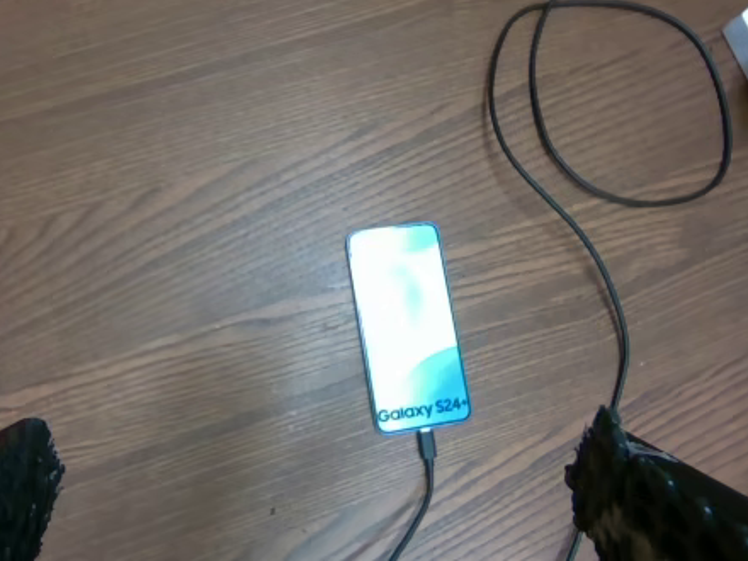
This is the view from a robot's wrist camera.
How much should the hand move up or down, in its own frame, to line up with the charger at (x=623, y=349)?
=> The gripper should go 19.7 centimeters down.
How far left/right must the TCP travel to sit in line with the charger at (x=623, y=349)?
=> It's 24.5 centimeters to the right.
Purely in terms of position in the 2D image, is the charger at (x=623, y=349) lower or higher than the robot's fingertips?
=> In the 2D image, the charger at (x=623, y=349) appears higher than the robot's fingertips.
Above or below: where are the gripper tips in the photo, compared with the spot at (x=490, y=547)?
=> The gripper tips appear above the spot at (x=490, y=547) in the photo.
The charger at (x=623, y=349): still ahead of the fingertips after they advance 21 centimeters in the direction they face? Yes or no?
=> Yes.
